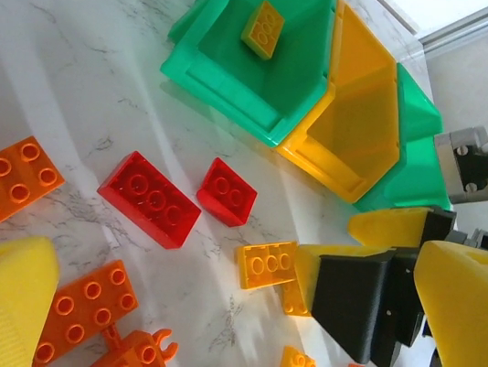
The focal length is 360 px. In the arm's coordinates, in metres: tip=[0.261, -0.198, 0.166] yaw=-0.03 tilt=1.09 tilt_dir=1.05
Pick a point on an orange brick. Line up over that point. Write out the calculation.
Orange brick: pixel (88, 312)
Going straight down, the gripper lands at: (54, 271)
Offset right in the picture ~ 0.019 m
Offset up in the picture ~ -0.021 m
Picture right, in the arm's axes = (cos(yaw), sin(yaw)) = (cos(-0.03), sin(-0.03)) = (1.000, -0.030)
Picture up, in the arm's axes = (-sin(yaw), cos(yaw)) = (0.030, 1.000)
Move = offset right * picture right + offset up * picture up = 0.019 * (1.000, -0.030) + (-0.021) * (0.030, 1.000) = (0.018, -0.022) m
Target = tip + move = (0.261, -0.198) + (0.018, -0.022) = (0.279, -0.220) m
Distance to move = sqrt(0.018**2 + (-0.022)**2) = 0.028 m
Already lined up (within 0.02 m)? 0.028 >= 0.02, so no
